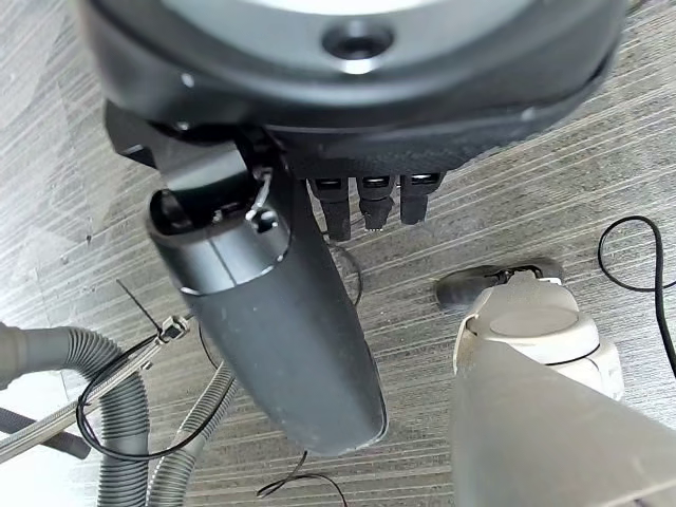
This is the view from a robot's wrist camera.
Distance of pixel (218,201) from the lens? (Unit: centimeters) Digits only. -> 6.6
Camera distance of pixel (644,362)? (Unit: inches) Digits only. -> 20.1
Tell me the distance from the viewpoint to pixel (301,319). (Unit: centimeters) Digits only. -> 7.7
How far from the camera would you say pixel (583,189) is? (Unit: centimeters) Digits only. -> 52.7
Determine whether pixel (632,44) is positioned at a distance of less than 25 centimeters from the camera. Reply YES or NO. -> NO
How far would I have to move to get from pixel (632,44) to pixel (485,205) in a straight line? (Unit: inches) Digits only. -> 13.1
